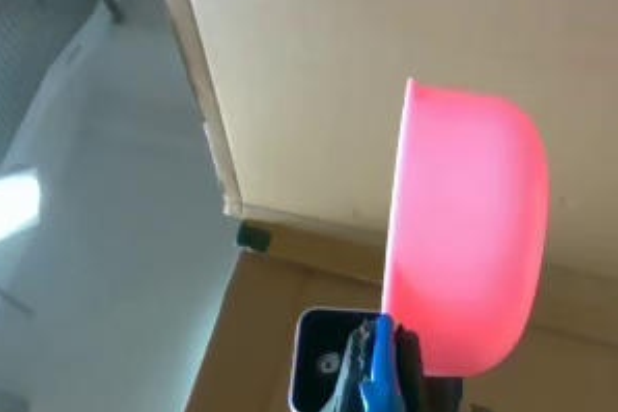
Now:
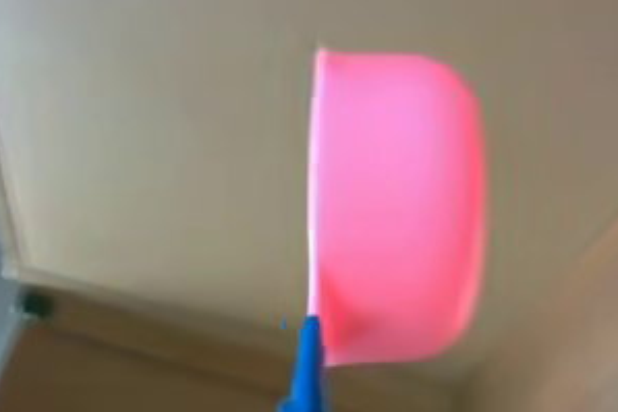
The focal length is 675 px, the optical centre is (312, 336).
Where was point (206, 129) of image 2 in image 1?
[409, 39]
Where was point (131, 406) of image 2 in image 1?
hidden
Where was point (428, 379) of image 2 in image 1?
out of view
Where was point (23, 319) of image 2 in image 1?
[245, 252]
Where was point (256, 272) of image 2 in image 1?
hidden
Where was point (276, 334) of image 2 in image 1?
hidden
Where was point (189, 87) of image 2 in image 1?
out of view
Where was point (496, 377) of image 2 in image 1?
out of view
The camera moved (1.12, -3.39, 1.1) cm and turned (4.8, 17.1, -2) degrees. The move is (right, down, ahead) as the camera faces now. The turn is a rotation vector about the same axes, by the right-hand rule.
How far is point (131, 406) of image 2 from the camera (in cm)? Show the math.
Match in image 1: hidden, so can't triangulate
Depth by eye: about 108.6 cm
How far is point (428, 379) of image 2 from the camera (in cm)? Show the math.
Match in image 1: out of view, so can't triangulate
Depth by eye: about 118.3 cm
